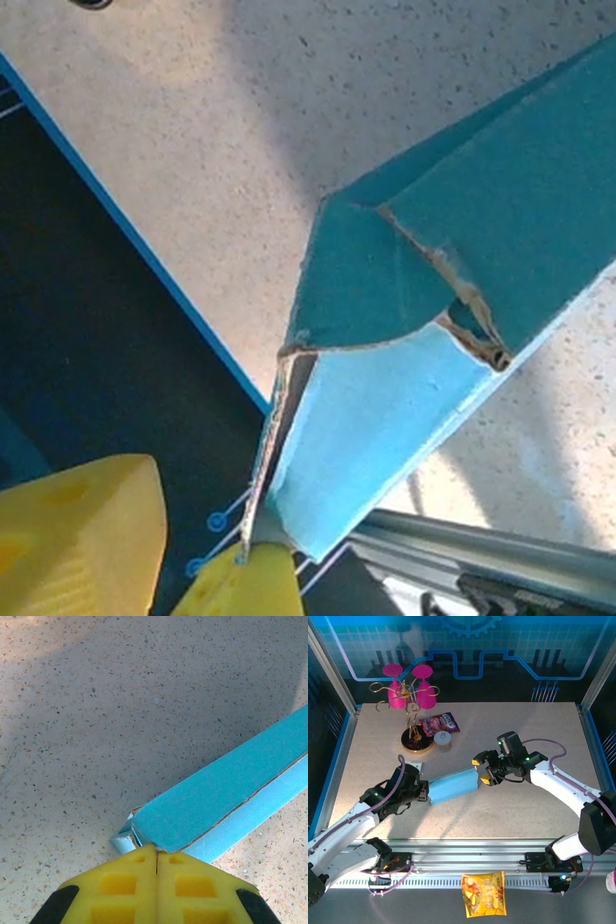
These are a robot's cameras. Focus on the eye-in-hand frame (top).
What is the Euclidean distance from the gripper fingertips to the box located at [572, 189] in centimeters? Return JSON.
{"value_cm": 5.4}
